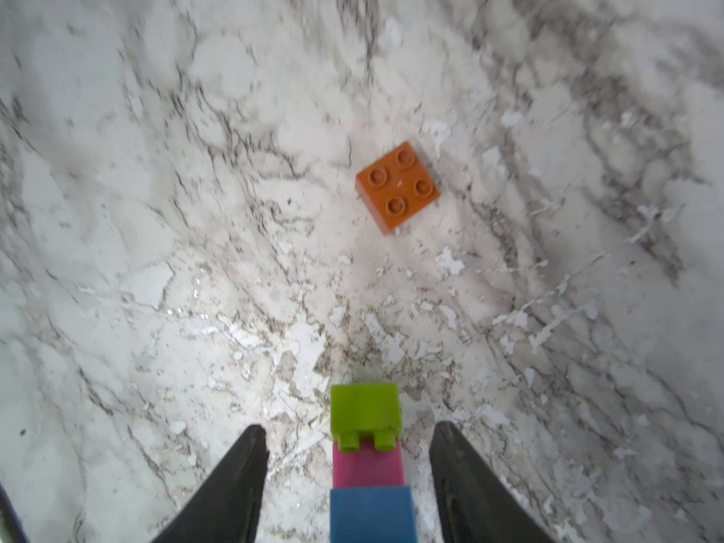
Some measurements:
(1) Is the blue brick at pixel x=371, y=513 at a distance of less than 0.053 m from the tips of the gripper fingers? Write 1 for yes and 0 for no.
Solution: 1
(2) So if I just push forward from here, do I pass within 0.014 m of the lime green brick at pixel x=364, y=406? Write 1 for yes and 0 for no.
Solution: 0
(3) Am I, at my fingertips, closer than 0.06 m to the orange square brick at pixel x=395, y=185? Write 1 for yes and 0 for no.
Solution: 0
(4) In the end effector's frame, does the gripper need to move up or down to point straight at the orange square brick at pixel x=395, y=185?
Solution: Go up.
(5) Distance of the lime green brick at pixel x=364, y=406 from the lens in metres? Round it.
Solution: Maybe 0.14 m.
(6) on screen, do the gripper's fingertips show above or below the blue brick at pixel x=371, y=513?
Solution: The gripper's fingertips appear above the blue brick at pixel x=371, y=513 in the image.
